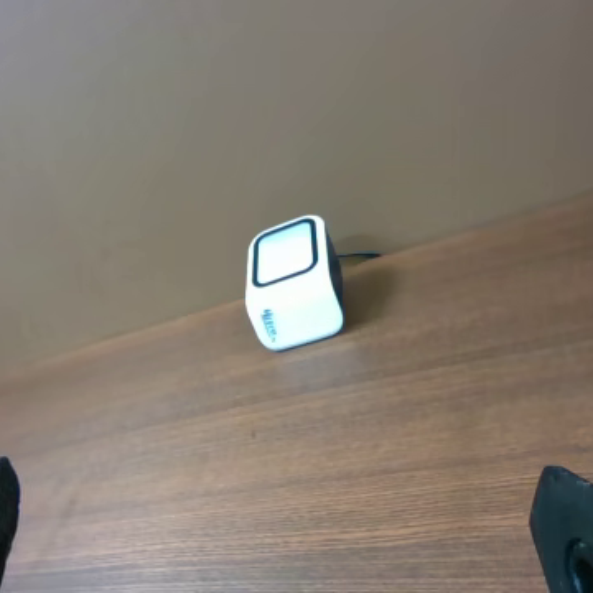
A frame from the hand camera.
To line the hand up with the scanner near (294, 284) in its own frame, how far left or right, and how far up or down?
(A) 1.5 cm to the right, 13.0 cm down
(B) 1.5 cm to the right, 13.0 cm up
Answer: (A)
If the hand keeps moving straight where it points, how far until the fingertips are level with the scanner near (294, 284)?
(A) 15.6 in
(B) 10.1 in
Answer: (A)
